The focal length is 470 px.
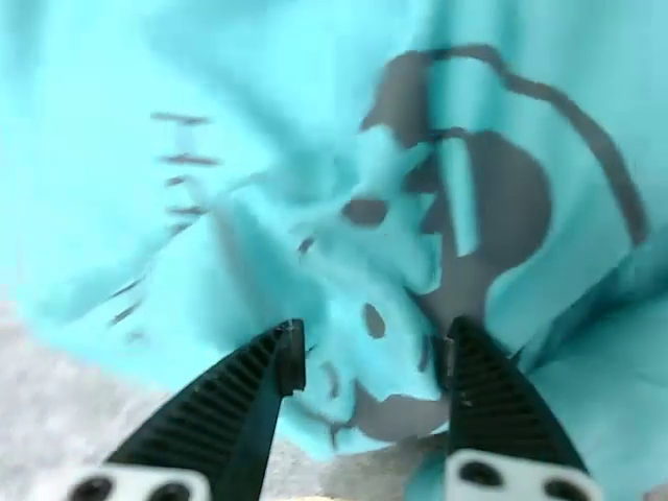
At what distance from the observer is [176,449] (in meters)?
0.084

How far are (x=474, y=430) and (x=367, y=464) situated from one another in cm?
11.2

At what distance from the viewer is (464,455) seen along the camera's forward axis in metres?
0.077

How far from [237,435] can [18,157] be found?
106 mm

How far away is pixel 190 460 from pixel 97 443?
12.9 cm

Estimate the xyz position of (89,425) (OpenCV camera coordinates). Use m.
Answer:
(-0.090, 0.069, 0.184)

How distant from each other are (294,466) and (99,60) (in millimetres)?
156

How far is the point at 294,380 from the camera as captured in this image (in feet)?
0.393

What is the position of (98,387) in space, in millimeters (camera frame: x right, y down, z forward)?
(-83, 52, 177)

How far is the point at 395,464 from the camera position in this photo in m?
0.185

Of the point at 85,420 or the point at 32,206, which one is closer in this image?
the point at 32,206

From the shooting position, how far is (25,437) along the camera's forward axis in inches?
7.35

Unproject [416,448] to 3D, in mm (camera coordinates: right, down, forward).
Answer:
(35, 76, 180)

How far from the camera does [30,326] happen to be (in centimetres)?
16.8

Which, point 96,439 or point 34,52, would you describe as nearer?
point 34,52

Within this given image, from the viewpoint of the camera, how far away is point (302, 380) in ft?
0.398

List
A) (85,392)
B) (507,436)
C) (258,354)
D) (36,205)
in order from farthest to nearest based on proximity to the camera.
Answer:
(85,392) → (36,205) → (258,354) → (507,436)

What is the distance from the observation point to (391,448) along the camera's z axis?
18.1 cm

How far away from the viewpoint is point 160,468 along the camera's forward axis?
0.257 feet

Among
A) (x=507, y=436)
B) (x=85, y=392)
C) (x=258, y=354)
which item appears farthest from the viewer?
(x=85, y=392)

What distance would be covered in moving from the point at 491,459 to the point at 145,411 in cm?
14.4

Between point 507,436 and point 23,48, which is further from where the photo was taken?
point 23,48
